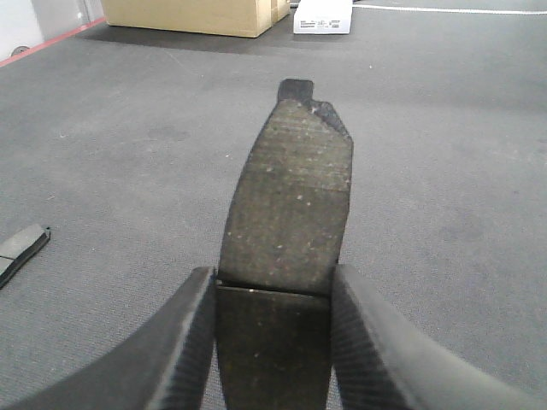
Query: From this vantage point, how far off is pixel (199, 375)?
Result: 10cm
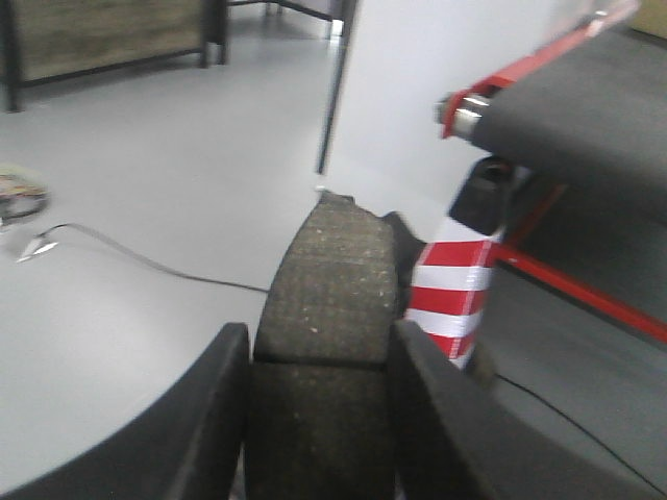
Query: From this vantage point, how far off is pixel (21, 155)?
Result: 198cm
